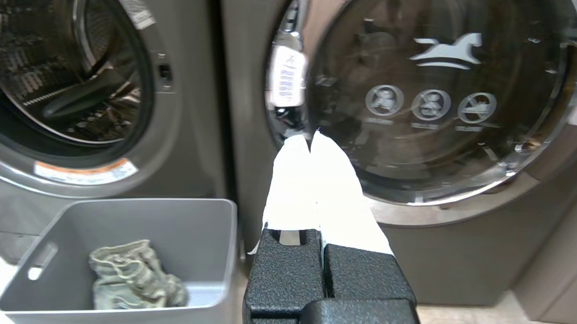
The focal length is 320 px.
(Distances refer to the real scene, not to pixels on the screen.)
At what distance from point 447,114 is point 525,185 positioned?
21.7 cm

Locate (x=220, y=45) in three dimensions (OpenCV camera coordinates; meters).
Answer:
(-0.122, -0.208, 0.561)

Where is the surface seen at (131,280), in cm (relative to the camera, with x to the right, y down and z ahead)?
(-33.8, 25.5, 68.1)

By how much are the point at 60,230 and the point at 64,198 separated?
9.1cm

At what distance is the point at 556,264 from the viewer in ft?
2.42

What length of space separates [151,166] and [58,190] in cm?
23.7

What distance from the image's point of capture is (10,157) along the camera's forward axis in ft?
2.33

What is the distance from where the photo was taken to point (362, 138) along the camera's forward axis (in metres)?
0.57

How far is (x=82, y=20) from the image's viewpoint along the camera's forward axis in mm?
1024

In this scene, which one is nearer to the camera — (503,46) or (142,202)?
(503,46)

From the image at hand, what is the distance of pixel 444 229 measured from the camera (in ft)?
2.20

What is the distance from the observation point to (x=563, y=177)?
58.7cm

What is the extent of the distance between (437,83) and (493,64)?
83 mm

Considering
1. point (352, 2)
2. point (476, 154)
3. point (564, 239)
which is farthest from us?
point (564, 239)

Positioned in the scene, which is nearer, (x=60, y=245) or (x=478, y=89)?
(x=478, y=89)

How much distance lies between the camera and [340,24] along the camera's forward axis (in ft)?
1.54

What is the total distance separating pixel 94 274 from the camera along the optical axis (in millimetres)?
759

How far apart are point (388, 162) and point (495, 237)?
1.016 ft

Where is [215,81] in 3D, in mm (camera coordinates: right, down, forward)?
(-137, -151, 593)

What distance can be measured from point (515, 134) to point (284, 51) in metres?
0.42

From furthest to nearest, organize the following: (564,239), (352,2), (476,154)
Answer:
1. (564,239)
2. (476,154)
3. (352,2)

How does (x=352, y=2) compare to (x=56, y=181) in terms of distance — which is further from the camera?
(x=56, y=181)

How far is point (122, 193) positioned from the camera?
0.71m
